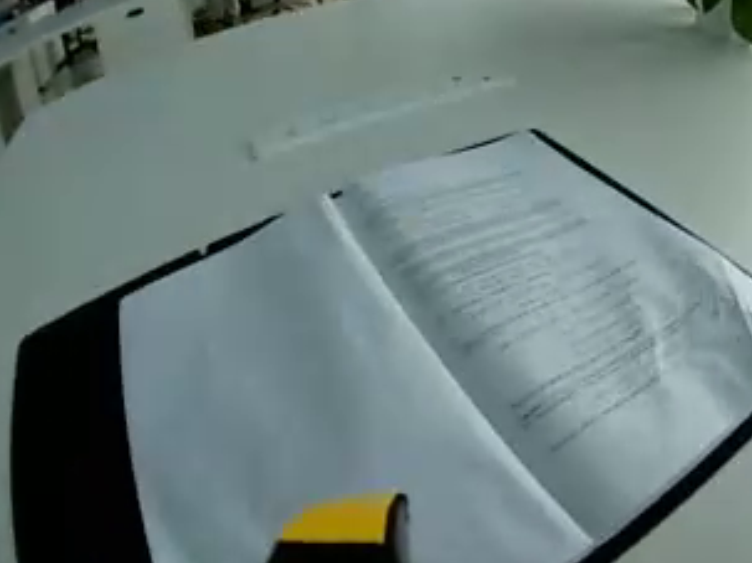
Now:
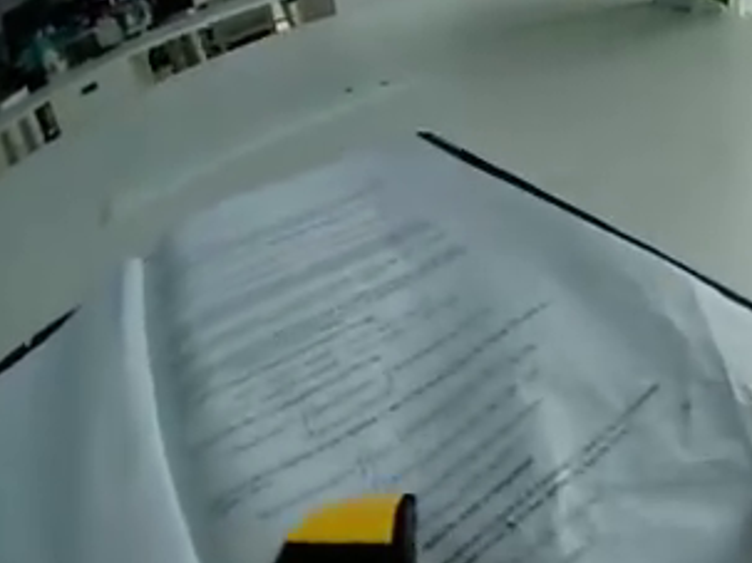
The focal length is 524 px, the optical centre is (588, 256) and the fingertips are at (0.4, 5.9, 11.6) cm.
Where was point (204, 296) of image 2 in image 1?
[415, 229]
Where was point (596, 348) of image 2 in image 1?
[670, 284]
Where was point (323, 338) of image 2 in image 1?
[512, 259]
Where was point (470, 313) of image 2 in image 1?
[598, 257]
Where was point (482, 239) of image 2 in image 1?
[598, 217]
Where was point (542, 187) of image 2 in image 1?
[627, 187]
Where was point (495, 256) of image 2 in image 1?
[608, 229]
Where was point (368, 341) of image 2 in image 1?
[539, 264]
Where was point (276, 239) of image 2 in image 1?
[456, 198]
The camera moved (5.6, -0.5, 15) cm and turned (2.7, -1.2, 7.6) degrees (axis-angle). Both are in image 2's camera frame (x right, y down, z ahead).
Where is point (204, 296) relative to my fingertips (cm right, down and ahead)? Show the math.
Match in image 1: (415, 229)
Lens distortion: too large to triangulate
Depth ~ 18.1 cm
Right of the camera ~ -16.6 cm
Down from the camera ~ 1.7 cm
Offset = (right, down, depth) - fingertips = (-16.6, 1.7, 18.1) - (0.4, 5.9, 11.6) = (-17.0, -4.2, 6.5) cm
Between the fingers? no
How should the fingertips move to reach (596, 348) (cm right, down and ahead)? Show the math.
Match in image 1: (670, 284)
Lens distortion: small
Corrected for the turn = (670, 284) rotated by (-2.7, 1.2, -7.6) degrees = (686, 297)
Shift in x = 686 - 596 = 90 px
Pixels from centre = 686 - 588 = 98 px
Depth = (focal length * move right - pixels from centre * move ahead) / shift = (524 * 5.6 - 98 * 15) / 90 = (2934.4 - 1470) / 90 = 1464.4 / 90 = 16.3 cm
Right of the camera = (x - centre x) * depth / focal length = (596 - 588) * 16.3 / 524 = 0.2 cm
Down from the camera = (y - centre y) * depth / focal length = (348 - 256) * 16.3 / 524 = 2.9 cm
Offset = (right, down, depth) - fingertips = (0.2, 2.9, 16.3) - (0.4, 5.9, 11.6) = (-0.2, -3.0, 4.7) cm
Between the fingers? no
